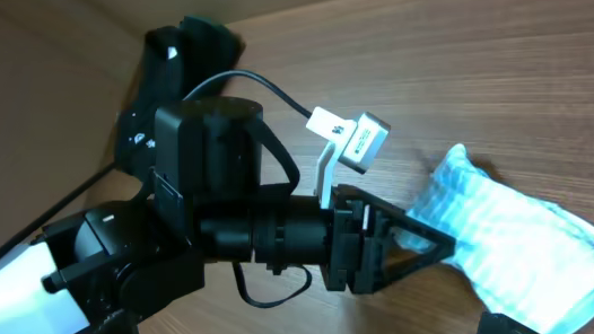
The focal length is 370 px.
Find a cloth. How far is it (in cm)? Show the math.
Position in the image: (547, 280)
Endpoints: (483, 300), (544, 201)
Span in the image = √((544 − 483)² + (300 − 201)²) = 116 px
True span ≈ 9.0 cm
Depth = focal length × true span ÷ span in the image = 370 × 9.0 ÷ 116 = 28.7 cm
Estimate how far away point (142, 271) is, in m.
0.214
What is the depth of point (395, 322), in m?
0.340
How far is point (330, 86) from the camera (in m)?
0.475
